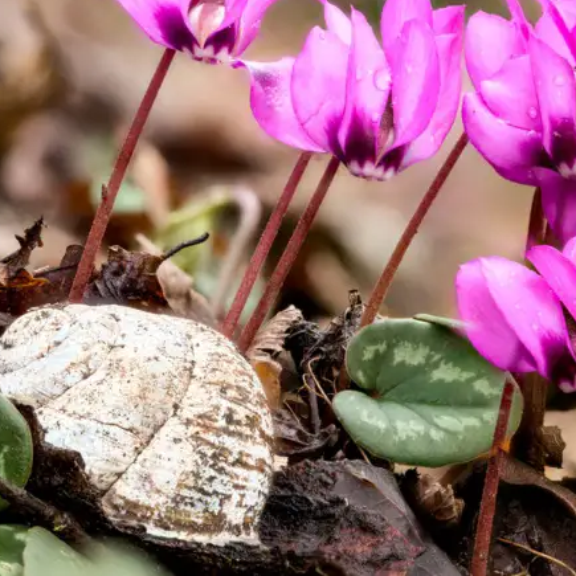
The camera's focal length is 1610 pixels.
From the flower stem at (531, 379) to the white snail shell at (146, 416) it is 61mm.
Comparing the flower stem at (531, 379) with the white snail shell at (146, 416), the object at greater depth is the flower stem.
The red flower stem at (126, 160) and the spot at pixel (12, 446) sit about 45mm from each other.
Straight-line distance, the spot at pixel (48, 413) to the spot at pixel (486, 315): 53mm.
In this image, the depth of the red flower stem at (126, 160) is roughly 212mm.
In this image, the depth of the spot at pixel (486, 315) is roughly 193mm.
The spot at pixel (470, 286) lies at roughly 194mm from the camera.
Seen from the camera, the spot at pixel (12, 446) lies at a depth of 182mm.
